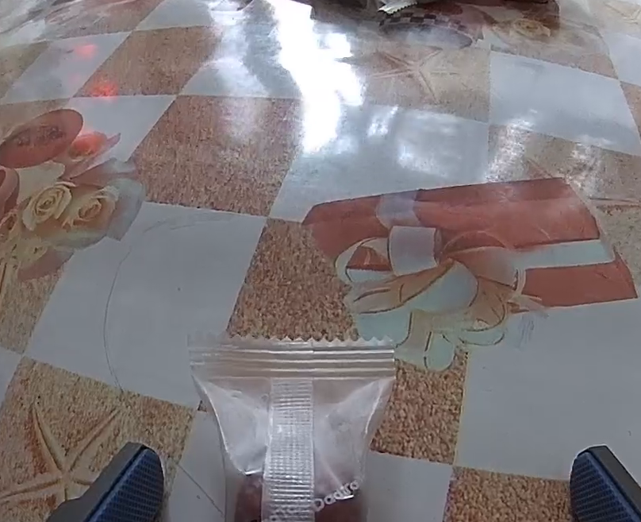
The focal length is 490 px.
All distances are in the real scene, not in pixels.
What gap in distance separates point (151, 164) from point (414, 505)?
0.148m

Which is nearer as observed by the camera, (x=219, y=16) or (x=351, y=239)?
(x=351, y=239)

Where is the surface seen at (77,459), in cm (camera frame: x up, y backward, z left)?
(-5.2, -11.4, 6.8)

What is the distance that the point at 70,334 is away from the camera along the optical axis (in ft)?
0.449

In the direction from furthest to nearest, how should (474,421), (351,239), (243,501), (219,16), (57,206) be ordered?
(219,16)
(57,206)
(351,239)
(474,421)
(243,501)

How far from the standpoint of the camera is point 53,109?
214 millimetres

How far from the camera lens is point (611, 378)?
11.4 cm

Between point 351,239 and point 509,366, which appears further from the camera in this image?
point 351,239

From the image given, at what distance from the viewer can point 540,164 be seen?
0.162m

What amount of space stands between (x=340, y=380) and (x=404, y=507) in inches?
1.33

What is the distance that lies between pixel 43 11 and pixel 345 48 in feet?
0.895

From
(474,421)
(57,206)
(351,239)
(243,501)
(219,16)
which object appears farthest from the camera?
(219,16)

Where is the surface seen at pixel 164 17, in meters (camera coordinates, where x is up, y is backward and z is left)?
(0.147, -0.258, 0.095)

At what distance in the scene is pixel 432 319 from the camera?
5.14 inches

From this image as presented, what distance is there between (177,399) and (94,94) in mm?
168

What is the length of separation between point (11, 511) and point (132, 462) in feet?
0.171

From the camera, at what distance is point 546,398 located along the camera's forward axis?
114 millimetres

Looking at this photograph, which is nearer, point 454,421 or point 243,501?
point 243,501

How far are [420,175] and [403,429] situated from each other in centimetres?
8.6

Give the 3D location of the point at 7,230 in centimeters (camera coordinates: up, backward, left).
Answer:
(1.5, -16.7, 12.5)

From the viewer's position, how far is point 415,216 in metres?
0.151

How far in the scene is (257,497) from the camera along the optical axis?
0.283 feet

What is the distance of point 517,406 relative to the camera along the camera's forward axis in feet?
0.373
